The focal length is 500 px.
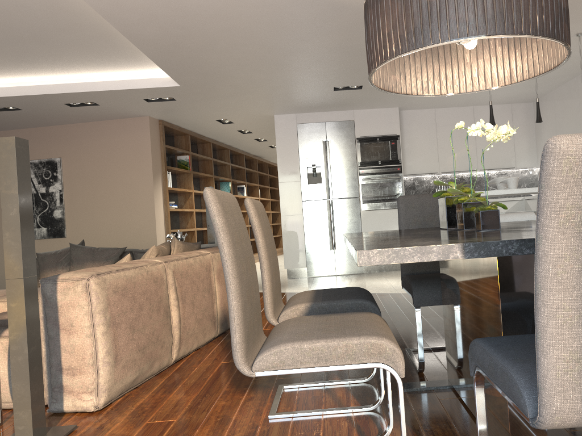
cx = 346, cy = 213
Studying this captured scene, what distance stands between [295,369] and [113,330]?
1427 mm

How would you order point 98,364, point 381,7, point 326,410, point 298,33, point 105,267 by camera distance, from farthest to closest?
1. point 298,33
2. point 105,267
3. point 98,364
4. point 326,410
5. point 381,7

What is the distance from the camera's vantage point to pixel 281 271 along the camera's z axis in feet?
28.8

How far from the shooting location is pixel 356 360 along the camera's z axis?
146 cm

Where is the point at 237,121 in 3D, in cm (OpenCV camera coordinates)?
(-172, -144, 791)

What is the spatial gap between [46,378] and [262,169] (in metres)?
10.7

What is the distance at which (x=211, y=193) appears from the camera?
4.90ft

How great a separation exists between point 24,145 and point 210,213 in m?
1.17

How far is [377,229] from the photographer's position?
7614 mm

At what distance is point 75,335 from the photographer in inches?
93.4

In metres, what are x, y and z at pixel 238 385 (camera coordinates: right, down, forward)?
(-0.57, 0.91, 2.65)

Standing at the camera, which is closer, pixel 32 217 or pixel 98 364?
pixel 32 217

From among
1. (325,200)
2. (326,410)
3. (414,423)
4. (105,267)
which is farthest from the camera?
(325,200)

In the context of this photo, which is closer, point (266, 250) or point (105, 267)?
point (266, 250)

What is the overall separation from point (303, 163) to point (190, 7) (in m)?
3.99

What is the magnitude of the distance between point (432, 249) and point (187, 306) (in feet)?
7.91

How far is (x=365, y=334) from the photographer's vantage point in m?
1.50

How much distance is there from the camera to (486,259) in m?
1.71

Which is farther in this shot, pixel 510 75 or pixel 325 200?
pixel 325 200

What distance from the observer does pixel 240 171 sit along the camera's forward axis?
11.1m

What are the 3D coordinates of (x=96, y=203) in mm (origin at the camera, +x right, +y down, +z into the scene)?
(-3605, -138, 7219)

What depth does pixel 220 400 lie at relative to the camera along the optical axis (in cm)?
243

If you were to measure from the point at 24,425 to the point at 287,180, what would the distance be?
5741mm
